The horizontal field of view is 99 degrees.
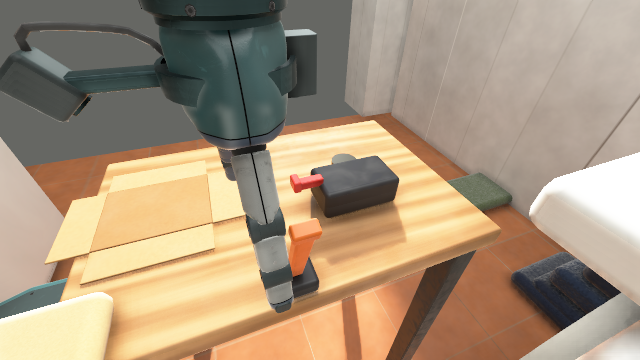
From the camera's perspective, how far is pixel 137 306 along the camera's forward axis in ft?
1.056

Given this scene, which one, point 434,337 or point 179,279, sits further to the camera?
point 434,337

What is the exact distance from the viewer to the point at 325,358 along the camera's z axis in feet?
2.970

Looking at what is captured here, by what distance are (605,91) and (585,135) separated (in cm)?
17.4

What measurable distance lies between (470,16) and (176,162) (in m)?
1.670

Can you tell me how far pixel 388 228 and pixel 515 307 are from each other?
38.90 inches

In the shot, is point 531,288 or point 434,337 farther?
point 531,288

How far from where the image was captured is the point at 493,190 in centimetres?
150.5

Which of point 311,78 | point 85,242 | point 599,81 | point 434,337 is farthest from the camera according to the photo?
point 599,81

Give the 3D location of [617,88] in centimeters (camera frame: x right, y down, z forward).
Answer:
(108.4, -33.3, 100.7)

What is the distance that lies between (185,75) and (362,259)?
328 millimetres

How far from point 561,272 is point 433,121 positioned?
1.184 meters

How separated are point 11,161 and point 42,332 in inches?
46.37

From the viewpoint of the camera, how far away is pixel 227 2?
0.097 meters

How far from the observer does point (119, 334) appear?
11.73 inches

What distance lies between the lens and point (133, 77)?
0.122 meters

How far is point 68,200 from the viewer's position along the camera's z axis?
4.781 feet

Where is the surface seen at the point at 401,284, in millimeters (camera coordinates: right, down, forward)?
(330, 423, 1119)

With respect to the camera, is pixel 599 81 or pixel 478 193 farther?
pixel 478 193

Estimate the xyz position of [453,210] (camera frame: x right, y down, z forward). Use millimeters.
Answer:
(222, 51, 459)

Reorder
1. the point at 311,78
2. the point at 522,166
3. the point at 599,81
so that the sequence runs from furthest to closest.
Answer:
the point at 522,166, the point at 599,81, the point at 311,78

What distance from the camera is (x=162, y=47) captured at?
112 mm

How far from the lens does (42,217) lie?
111.8cm
